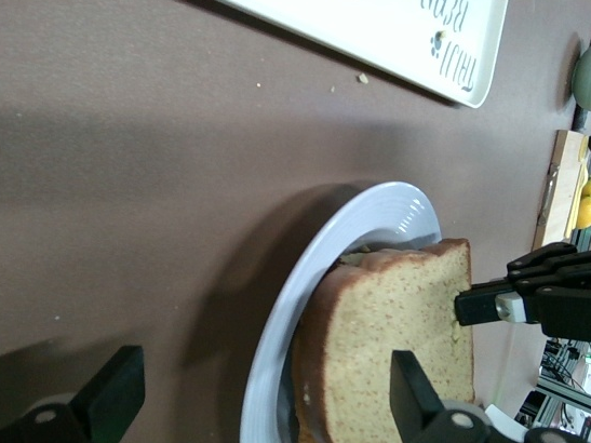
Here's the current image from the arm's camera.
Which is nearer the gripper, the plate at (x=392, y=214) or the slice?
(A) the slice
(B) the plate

(A)

